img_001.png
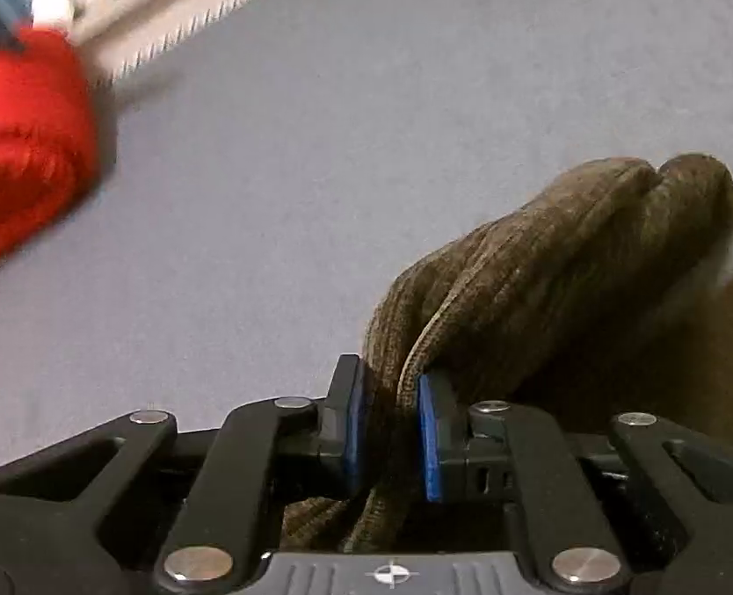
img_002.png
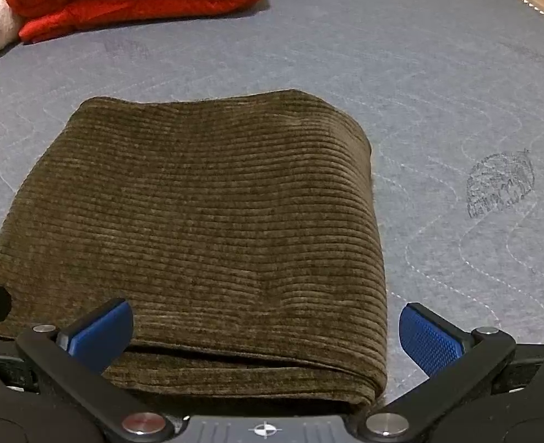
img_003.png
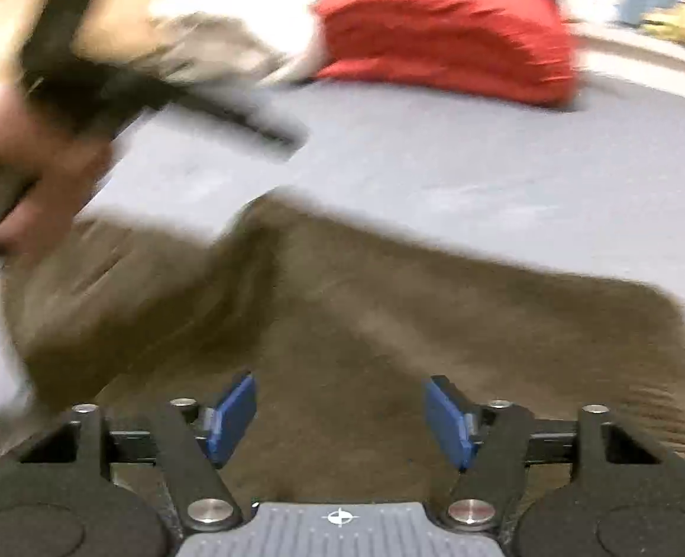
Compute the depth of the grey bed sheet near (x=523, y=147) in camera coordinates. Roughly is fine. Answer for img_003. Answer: 0.70 m
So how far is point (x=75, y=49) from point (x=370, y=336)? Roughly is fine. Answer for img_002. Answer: 0.82 m
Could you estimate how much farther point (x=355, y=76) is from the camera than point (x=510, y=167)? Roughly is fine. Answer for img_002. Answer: 0.16 m
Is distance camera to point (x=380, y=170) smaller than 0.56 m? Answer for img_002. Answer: yes
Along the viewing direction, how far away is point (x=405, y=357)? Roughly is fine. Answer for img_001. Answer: 0.14 m
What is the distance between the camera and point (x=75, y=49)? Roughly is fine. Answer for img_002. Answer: 0.74 m
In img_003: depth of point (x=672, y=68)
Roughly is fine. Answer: 0.97 m
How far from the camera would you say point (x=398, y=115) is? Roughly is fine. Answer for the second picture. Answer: 0.51 m
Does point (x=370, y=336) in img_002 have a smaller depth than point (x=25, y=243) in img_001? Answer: yes
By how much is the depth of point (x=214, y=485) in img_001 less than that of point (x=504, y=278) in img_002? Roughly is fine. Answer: 0.25 m
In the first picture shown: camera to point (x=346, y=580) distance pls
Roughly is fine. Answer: 0.06 m
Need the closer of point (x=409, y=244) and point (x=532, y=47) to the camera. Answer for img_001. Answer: point (x=409, y=244)
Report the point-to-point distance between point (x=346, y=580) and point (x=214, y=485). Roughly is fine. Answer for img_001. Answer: 0.02 m
